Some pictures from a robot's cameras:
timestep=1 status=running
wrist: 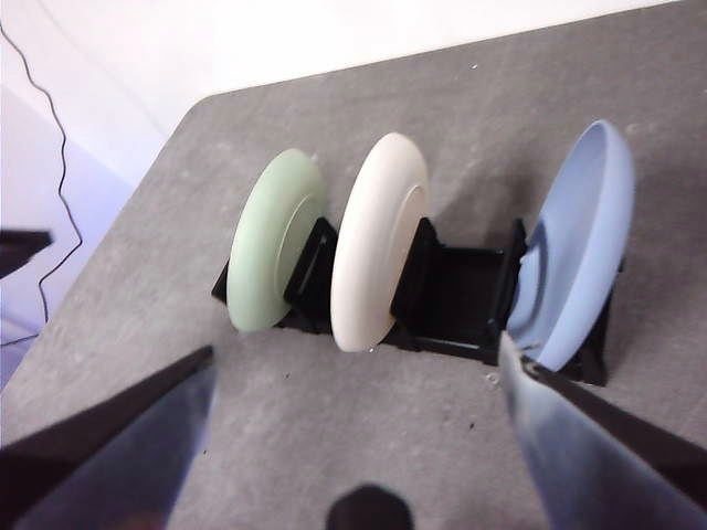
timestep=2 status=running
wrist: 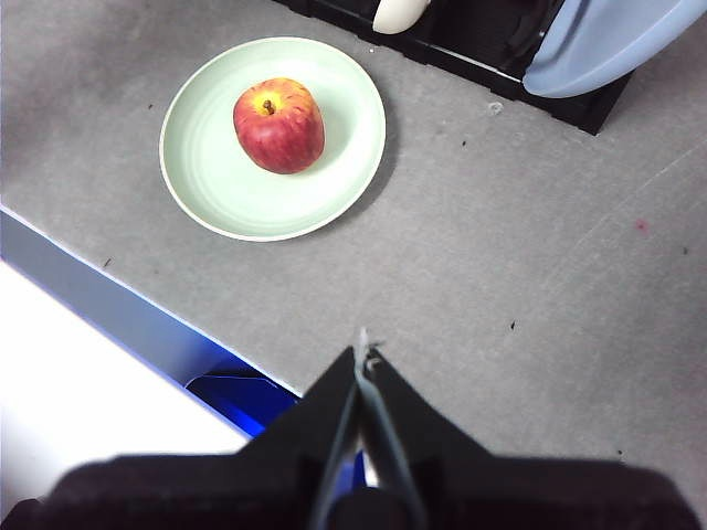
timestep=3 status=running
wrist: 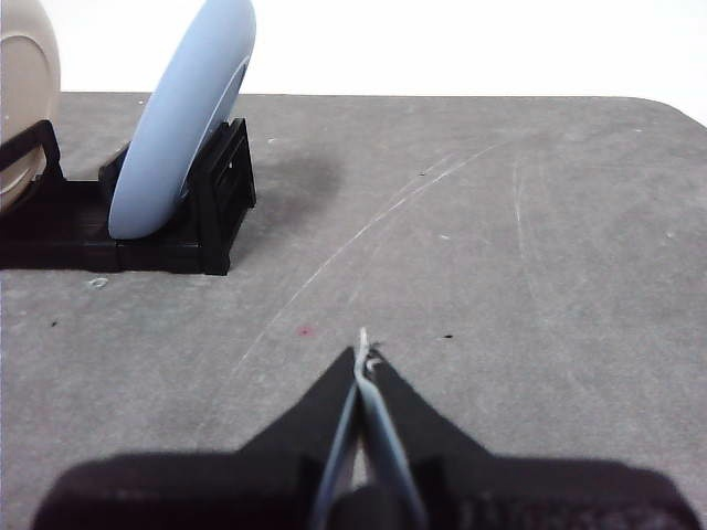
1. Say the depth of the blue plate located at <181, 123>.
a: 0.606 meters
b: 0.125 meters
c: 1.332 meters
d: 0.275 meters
d
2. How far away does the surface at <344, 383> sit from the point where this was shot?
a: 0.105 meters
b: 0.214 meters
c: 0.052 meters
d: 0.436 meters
a
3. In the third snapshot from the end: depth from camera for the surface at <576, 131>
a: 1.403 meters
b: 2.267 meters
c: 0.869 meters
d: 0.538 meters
d
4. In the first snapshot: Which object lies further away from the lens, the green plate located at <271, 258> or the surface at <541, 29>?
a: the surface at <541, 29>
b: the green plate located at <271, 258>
a
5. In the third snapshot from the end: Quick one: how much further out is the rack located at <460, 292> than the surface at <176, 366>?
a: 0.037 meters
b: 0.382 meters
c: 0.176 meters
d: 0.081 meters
b
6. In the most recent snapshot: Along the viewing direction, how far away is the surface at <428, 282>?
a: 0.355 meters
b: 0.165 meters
a
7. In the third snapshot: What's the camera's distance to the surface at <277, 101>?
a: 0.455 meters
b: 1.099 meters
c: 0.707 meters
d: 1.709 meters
c
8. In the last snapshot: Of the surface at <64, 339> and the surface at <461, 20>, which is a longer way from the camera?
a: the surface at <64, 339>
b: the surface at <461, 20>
b
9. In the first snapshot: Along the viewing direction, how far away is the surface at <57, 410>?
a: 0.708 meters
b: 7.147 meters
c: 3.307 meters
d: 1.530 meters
a
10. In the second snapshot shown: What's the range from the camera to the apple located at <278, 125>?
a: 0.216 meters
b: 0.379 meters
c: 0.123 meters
b
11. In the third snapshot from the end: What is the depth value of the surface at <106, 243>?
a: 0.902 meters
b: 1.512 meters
a
